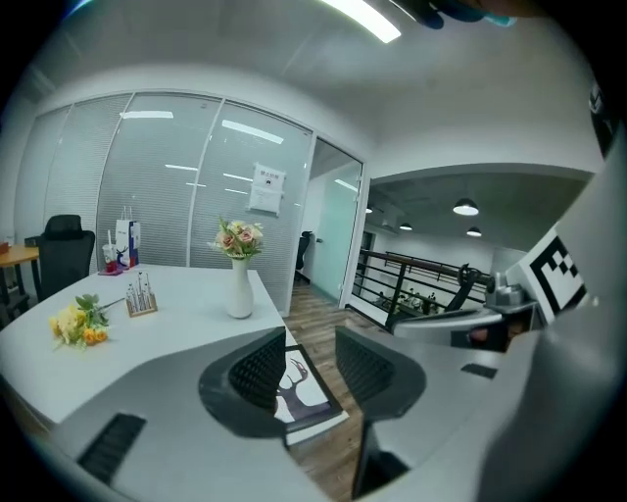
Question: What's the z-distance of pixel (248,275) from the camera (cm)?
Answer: roughly 88.8 cm

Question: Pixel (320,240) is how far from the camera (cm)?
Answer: roughly 266.3 cm

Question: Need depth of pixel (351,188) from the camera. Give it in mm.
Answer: roughly 2108 mm

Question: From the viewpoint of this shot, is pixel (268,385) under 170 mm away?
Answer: yes

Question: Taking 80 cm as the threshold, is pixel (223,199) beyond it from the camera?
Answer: yes

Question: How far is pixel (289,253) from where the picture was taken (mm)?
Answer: roughly 1623 mm

